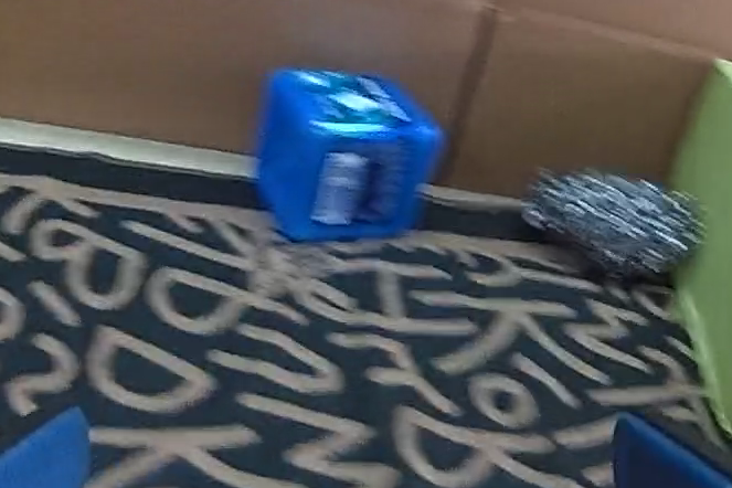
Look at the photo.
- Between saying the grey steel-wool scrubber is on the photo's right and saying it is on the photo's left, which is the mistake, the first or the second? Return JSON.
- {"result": "the second"}
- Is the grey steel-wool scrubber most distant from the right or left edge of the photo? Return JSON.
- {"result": "left"}
